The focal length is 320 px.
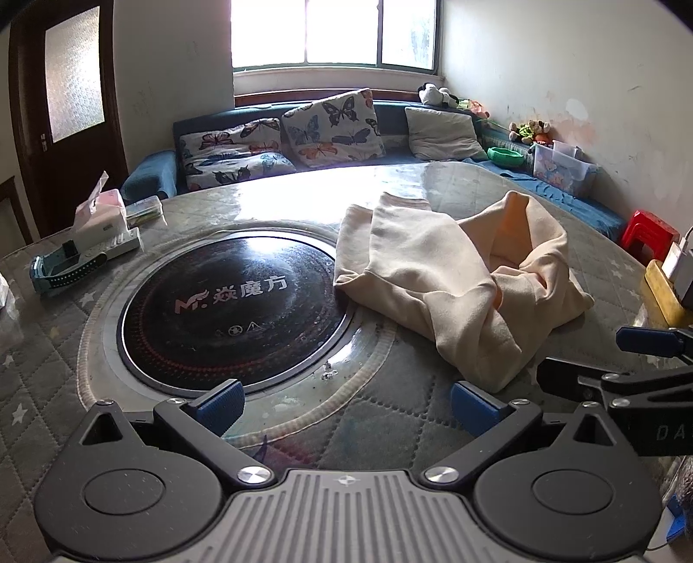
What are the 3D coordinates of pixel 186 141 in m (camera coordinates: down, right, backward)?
(-0.955, -0.955, -1.549)

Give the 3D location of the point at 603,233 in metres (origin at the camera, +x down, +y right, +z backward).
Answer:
(-0.372, 1.347, -1.277)

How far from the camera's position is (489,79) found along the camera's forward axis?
7.019 ft

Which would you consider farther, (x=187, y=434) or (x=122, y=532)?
(x=187, y=434)

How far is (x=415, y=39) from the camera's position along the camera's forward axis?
241.4cm

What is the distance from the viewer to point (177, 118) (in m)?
1.590

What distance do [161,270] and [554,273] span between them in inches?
15.53

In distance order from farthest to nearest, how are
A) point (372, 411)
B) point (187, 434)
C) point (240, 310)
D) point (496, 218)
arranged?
point (496, 218) > point (240, 310) > point (372, 411) > point (187, 434)

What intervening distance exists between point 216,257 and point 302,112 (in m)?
1.793

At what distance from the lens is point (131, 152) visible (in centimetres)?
156.7

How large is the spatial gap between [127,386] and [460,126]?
2.591m

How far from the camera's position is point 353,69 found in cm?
233.1

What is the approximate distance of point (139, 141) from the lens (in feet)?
5.106

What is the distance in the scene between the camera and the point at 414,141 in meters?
2.092

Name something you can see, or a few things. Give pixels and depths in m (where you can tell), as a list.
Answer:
- tissue box [104, 220]: 0.342 m
- round quilted table [390, 433]: 0.191 m
- teal holder [65, 266]
- yellow box [663, 289]
- black cooktop disc [230, 298]: 0.288 m
- cream garment [455, 276]: 0.253 m

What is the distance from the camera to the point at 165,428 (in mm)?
78

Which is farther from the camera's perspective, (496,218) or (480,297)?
(496,218)

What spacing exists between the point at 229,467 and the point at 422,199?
1.534 feet
